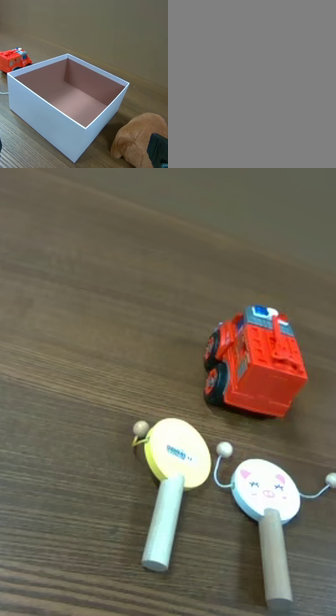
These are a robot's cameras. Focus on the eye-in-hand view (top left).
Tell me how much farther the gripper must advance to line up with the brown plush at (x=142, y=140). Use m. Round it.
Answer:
Around 0.12 meters forward.
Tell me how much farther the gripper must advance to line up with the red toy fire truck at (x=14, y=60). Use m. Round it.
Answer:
Around 0.33 meters forward.
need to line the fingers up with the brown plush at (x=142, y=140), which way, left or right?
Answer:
Right, no doubt.
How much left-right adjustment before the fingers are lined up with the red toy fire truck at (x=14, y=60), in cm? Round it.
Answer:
It comes to 18 centimeters left.
